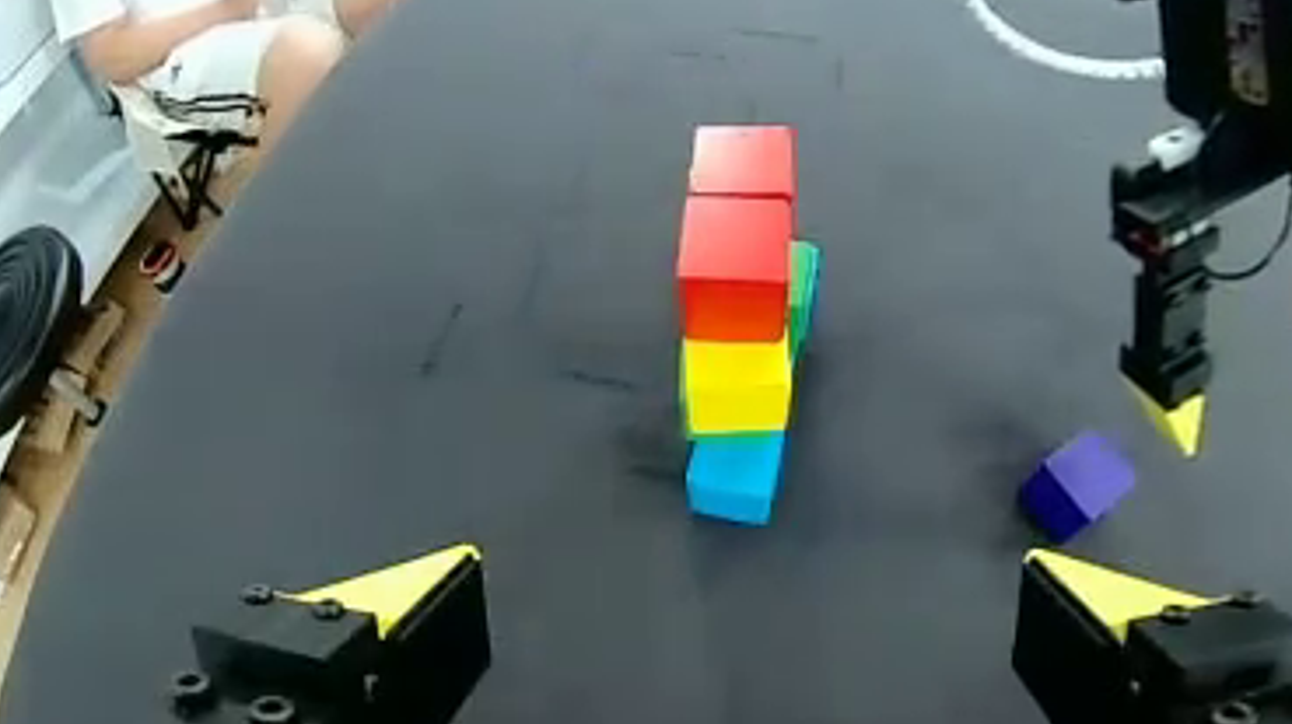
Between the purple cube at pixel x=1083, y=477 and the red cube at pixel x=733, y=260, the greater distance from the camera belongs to the purple cube.
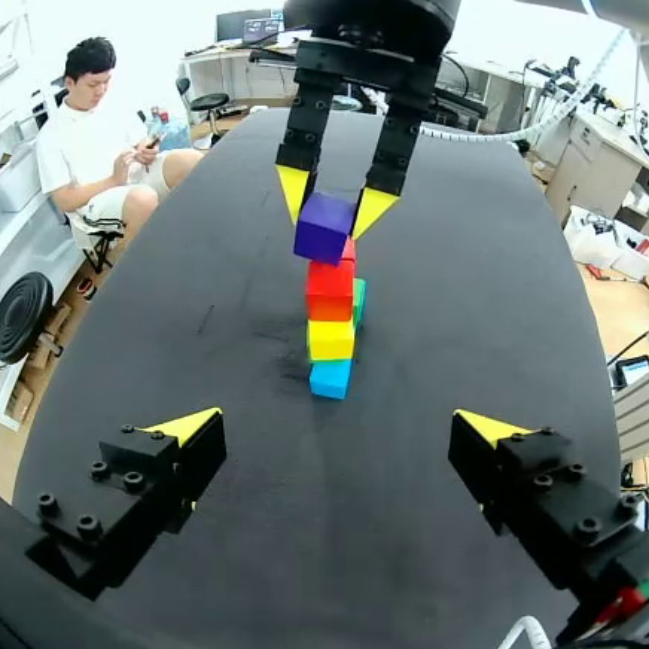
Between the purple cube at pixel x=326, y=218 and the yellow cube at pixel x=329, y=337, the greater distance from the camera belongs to the yellow cube.
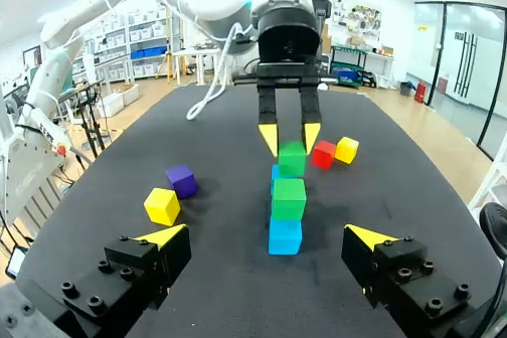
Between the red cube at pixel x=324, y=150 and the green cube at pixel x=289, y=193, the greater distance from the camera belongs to the red cube.
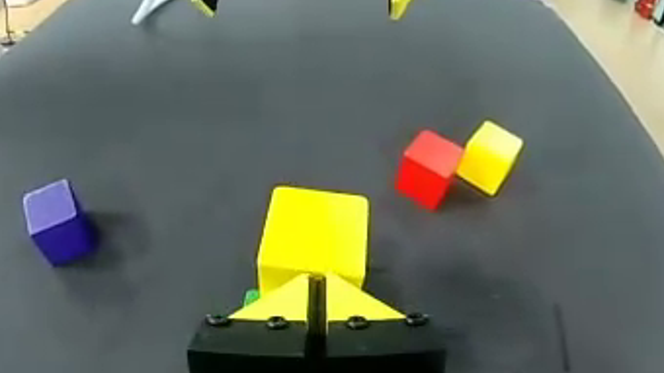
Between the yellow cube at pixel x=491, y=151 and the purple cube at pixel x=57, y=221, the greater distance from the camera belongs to the yellow cube.
